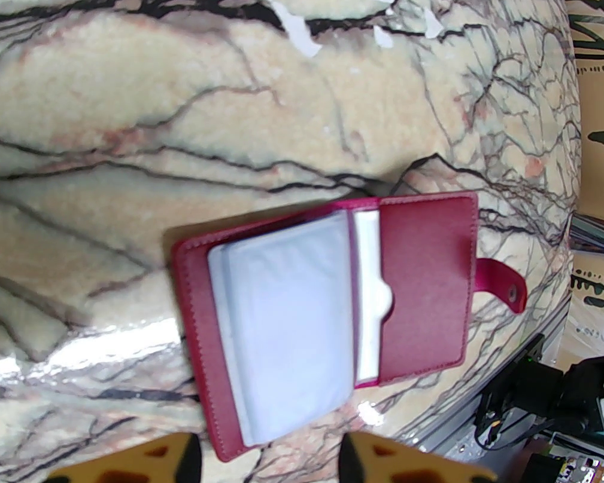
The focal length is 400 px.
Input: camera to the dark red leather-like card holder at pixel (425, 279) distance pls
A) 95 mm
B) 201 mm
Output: B
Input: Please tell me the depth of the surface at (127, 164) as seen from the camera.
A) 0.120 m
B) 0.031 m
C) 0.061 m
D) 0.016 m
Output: A
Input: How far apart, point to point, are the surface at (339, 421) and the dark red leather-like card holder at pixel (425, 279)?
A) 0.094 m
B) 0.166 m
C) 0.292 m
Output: A
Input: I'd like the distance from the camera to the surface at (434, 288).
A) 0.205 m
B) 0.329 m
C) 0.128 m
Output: A
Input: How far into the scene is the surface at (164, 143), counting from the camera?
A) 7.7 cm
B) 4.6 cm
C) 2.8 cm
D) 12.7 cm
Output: D
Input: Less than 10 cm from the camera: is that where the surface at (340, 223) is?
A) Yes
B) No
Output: B
